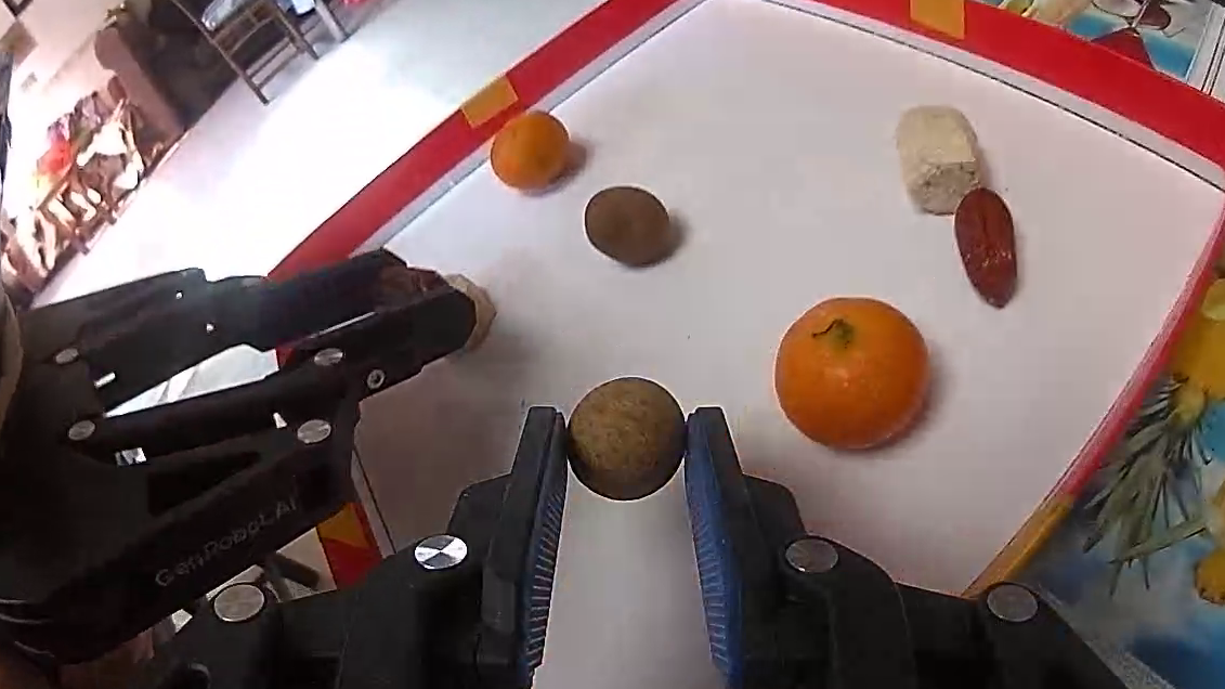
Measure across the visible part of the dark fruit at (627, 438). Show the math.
Physical size ≈ 2.3 cm
Edges: (627, 377), (627, 499)
Size in pixels = 499 − 377 = 122 px
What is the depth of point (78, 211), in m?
3.274
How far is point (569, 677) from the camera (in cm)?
13.7
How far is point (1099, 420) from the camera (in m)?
0.123
